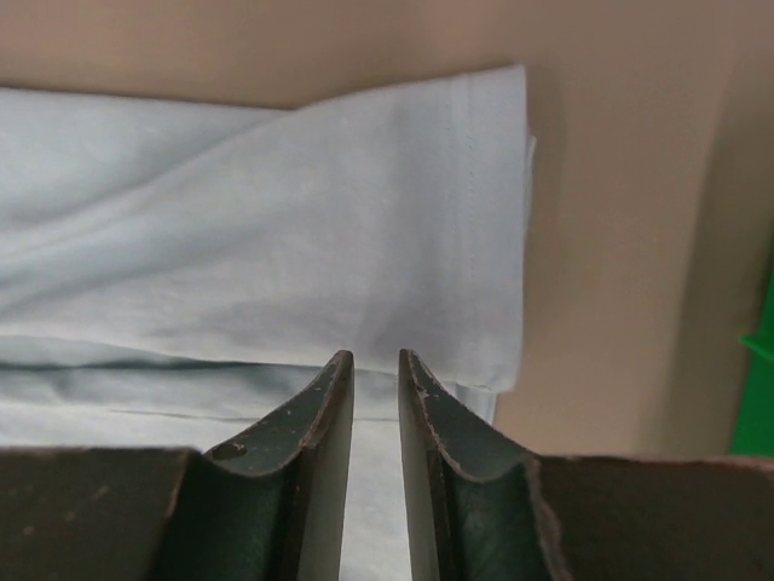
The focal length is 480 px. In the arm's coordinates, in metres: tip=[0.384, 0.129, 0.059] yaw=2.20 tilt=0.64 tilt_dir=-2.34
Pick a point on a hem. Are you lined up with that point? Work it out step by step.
Hem: at (461, 230)
Where the gripper would land if lowered vertically: (389, 322)
Error right in the image ≈ 0.026 m
Error up in the image ≈ 0.036 m
Image right, in the arm's axes = (cos(yaw), sin(yaw)) = (cos(2.20), sin(2.20)) = (-0.589, 0.808)
Image up, in the arm's axes = (-sin(yaw), cos(yaw)) = (-0.808, -0.589)
Move = error right · image right + error up · image up = 0.026 · (-0.589, 0.808) + 0.036 · (-0.808, -0.589) = (-0.044, 0.000) m
New position = tip + move = (0.384, 0.129) + (-0.044, 0.000) = (0.340, 0.129) m
Length of the move = √((-0.044)² + 0.000²) = 0.044 m
Lined up (within 0.02 m)? 0.044 ≥ 0.02, so no
